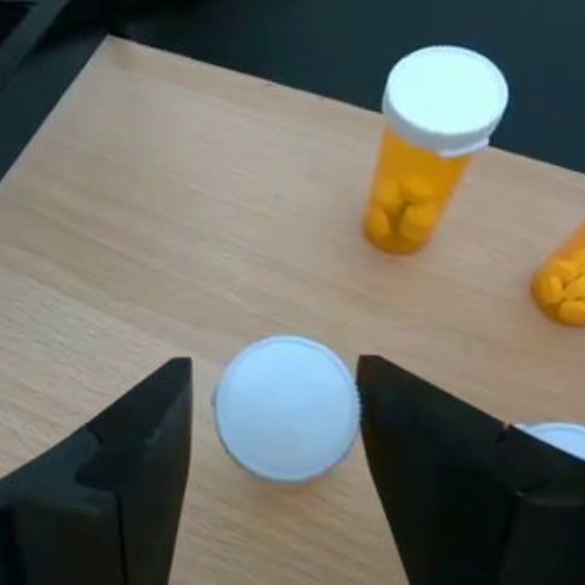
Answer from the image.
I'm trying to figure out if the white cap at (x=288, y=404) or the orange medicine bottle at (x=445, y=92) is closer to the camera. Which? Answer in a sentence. Looking at the white cap at (x=288, y=404) and the orange medicine bottle at (x=445, y=92), the camera sits closer to the white cap.
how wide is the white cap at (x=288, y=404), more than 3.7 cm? No.
